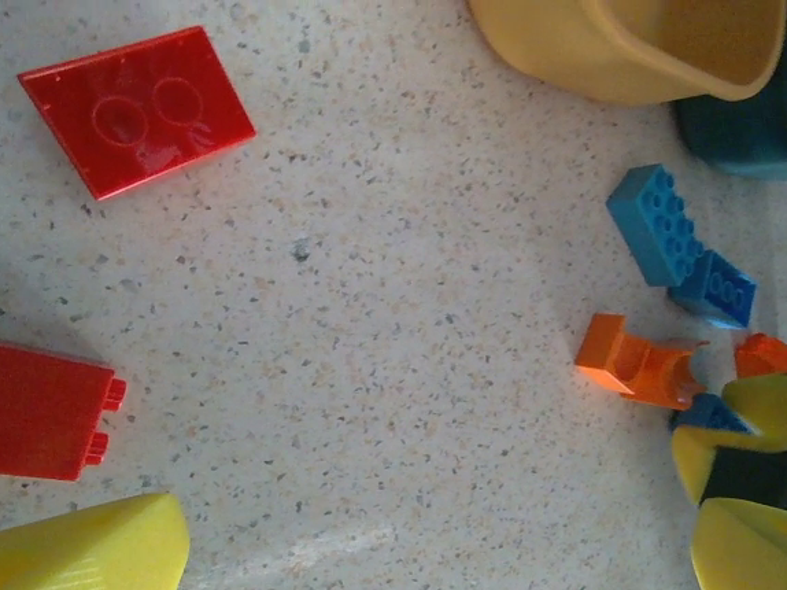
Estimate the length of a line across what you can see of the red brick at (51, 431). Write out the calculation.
Real span ≈ 3.3 cm
Endpoints: (46, 479), (60, 355)
Span in the image = sqrt((60 - 46)^2 + (479 - 355)^2) = 125 px
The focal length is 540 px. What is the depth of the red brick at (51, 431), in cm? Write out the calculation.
Depth = focal length * real span / span in the image = 540 * 3.3 / 125 = 14.3 cm
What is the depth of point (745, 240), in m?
0.385
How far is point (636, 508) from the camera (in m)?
0.328
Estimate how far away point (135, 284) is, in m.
0.162
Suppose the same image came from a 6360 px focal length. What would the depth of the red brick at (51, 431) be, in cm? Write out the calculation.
Depth = focal length * real span / span in the image = 6360 * 3.3 / 125 = 167.9 cm
